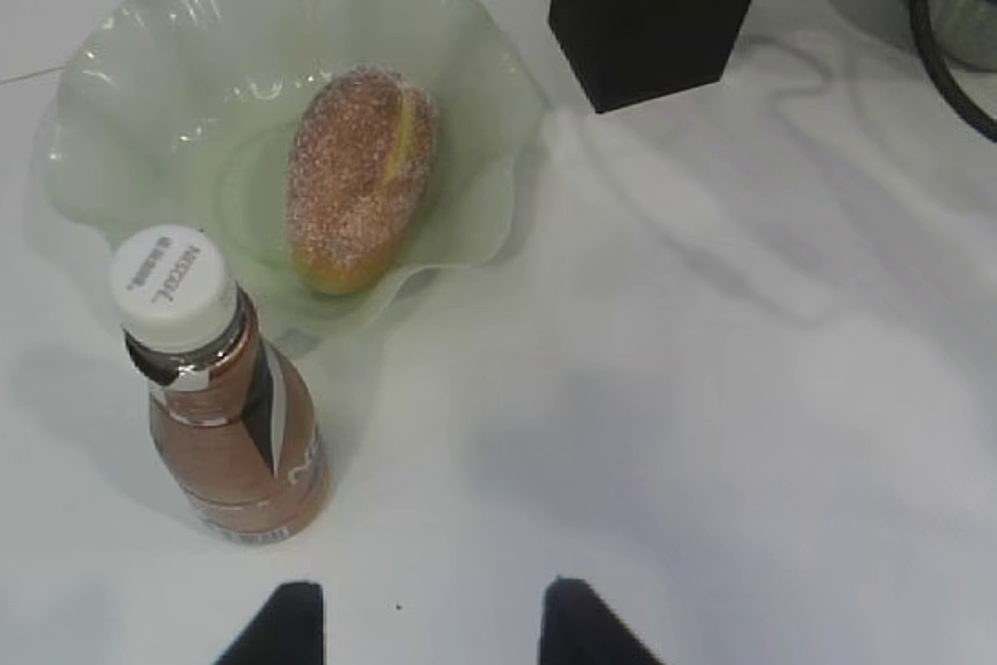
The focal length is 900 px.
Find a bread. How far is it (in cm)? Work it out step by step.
Location: (366, 141)
Edge pixels: (328, 292), (383, 72)
Apparent size = √((383 - 328)² + (292 - 72)²) = 227 px
Real size ≈ 10.1 cm
Distance = focal length · real size / apparent size = 900 · 10.1 / 227 = 40.0 cm
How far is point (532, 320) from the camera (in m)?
0.415
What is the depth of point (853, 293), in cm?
41.8
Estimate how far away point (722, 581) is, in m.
0.362
